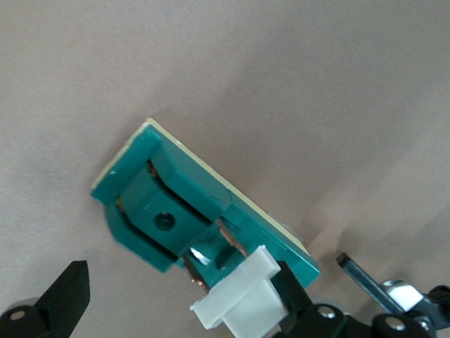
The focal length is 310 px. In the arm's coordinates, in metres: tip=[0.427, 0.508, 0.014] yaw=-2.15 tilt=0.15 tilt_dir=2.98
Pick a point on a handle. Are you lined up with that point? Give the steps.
Handle: pixel (249, 298)
Where the gripper would land: (178, 247)
Gap right in the image: about 0.029 m
Gap up in the image: about 0.009 m, after correcting for the viewing angle (in raw pixels, the point is below the landing spot)
Image right, in the arm's axes = (cos(yaw), sin(yaw)) = (cos(-2.15), sin(-2.15)) = (-0.547, -0.837)
Image up, in the arm's axes = (-sin(yaw), cos(yaw)) = (0.837, -0.547)
Move = gap right * image right + gap up * image up = 0.029 * (-0.547, -0.837) + 0.009 * (0.837, -0.547) = (-0.008, -0.029) m
Target = tip + move = (0.427, 0.508) + (-0.008, -0.029) = (0.419, 0.479) m
Distance to move = sqrt((-0.008)^2 + (-0.029)^2) = 0.030 m
Lined up (within 0.02 m)? 0.030 >= 0.02, so no
